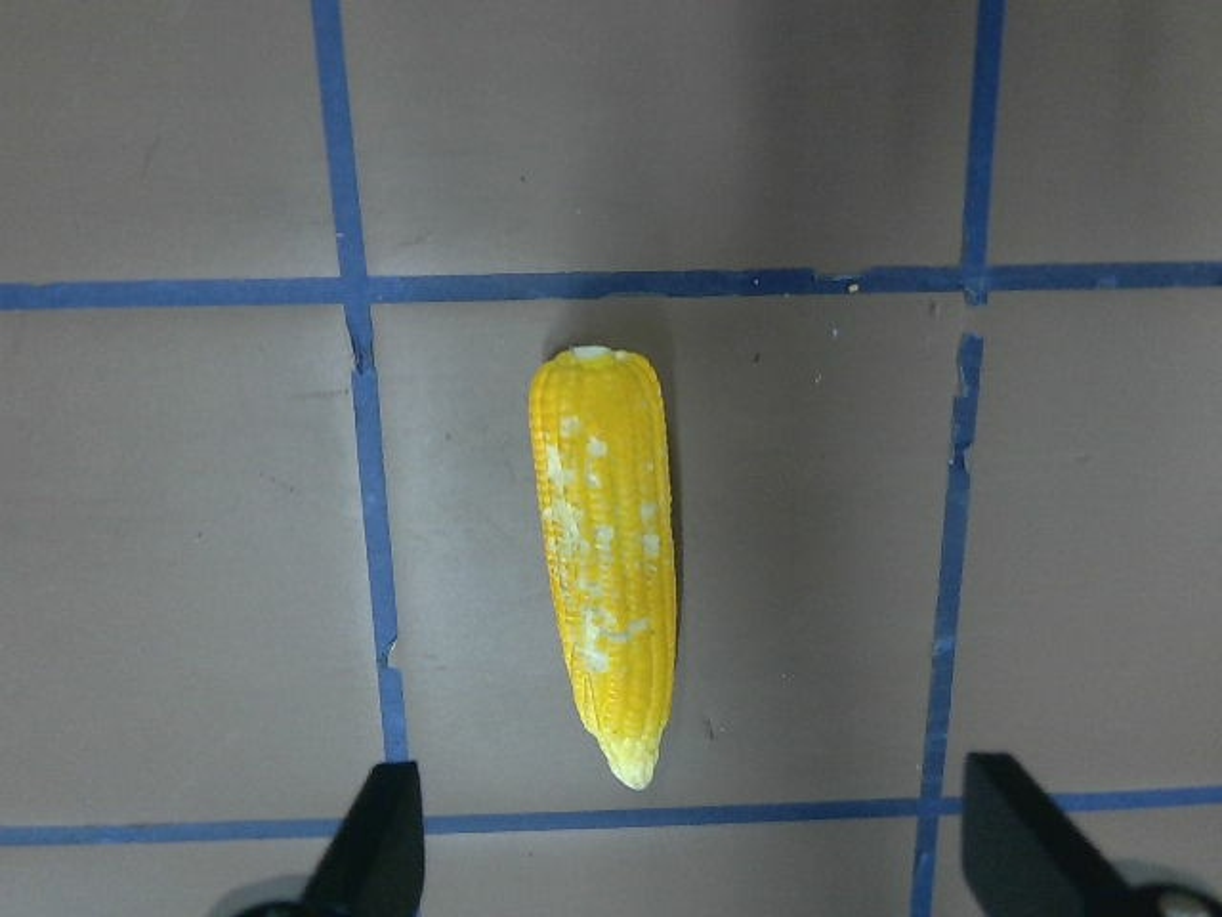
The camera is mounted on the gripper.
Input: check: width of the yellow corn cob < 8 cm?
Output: Yep
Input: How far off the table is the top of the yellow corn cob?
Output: ~4.8 cm
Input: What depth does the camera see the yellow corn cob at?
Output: ~30.8 cm
